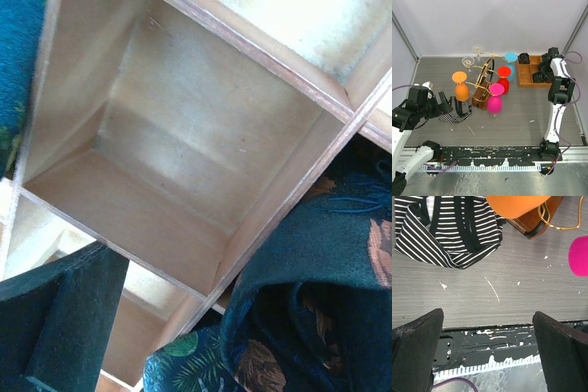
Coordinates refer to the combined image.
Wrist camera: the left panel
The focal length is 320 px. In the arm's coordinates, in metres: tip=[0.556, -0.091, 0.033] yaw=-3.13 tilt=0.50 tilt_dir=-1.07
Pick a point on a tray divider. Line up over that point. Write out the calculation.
Tray divider: pixel (297, 184)
Spot straight below the gripper: (221, 237)
Error right in the picture ≈ 0.032 m
Error up in the picture ≈ 0.044 m
Picture right, in the arm's axes = (cos(yaw), sin(yaw)) = (cos(-3.13), sin(-3.13)) = (-1.000, -0.012)
Picture up, in the arm's axes = (-sin(yaw), cos(yaw)) = (0.012, -1.000)
Move = error right × picture right + error up × picture up = 0.032 × (-1.000, -0.012) + 0.044 × (0.012, -1.000) = (-0.031, -0.044) m
New position = tip + move = (0.556, -0.091) + (-0.031, -0.044) = (0.525, -0.135) m
Length of the move = √((-0.031)² + (-0.044)²) = 0.054 m
Lined up already (within 0.02 m)? 0.054 ≥ 0.02, so no
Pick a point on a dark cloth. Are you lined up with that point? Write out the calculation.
Dark cloth: pixel (337, 270)
Spot straight below the gripper: (221, 237)
Error right in the picture ≈ 0.044 m
Error up in the picture ≈ 0.030 m, ignoring height (the point only appears below the landing spot because of the viewpoint)
Picture right, in the arm's axes = (cos(yaw), sin(yaw)) = (cos(-3.13), sin(-3.13)) = (-1.000, -0.012)
Picture up, in the arm's axes = (-sin(yaw), cos(yaw)) = (0.012, -1.000)
Move = error right × picture right + error up × picture up = 0.044 × (-1.000, -0.012) + 0.030 × (0.012, -1.000) = (-0.044, -0.031) m
New position = tip + move = (0.556, -0.091) + (-0.044, -0.031) = (0.512, -0.122) m
Length of the move = √((-0.044)² + (-0.031)²) = 0.054 m
Lined up (within 0.02 m)? 0.054 ≥ 0.02, so no
